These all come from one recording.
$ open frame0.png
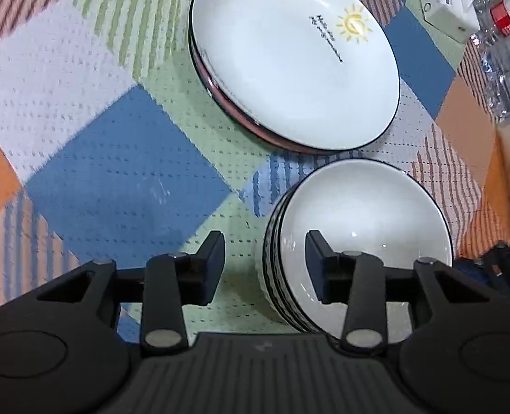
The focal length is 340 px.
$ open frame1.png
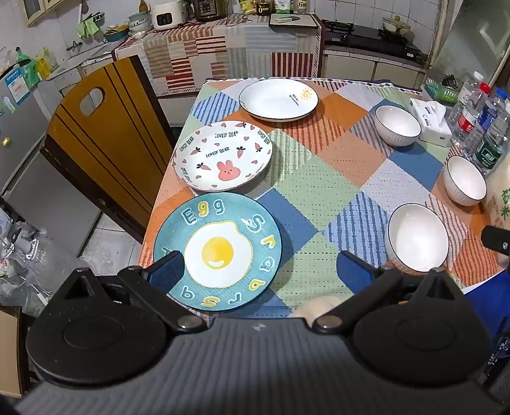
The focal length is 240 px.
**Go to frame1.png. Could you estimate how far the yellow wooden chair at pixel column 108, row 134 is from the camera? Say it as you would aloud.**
five hundred forty-two millimetres

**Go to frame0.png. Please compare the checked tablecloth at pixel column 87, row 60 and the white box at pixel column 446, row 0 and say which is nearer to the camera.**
the checked tablecloth

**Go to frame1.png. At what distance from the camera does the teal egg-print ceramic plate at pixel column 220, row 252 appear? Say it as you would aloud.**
three hundred seventy-eight millimetres

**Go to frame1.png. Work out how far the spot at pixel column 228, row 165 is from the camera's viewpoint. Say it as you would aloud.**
four hundred eighty-one millimetres

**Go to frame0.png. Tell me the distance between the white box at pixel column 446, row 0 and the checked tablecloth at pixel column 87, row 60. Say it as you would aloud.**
four hundred sixty-nine millimetres

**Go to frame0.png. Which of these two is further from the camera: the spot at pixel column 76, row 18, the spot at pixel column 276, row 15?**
the spot at pixel column 276, row 15

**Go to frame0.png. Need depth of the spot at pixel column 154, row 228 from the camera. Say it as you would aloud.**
two hundred fifty millimetres

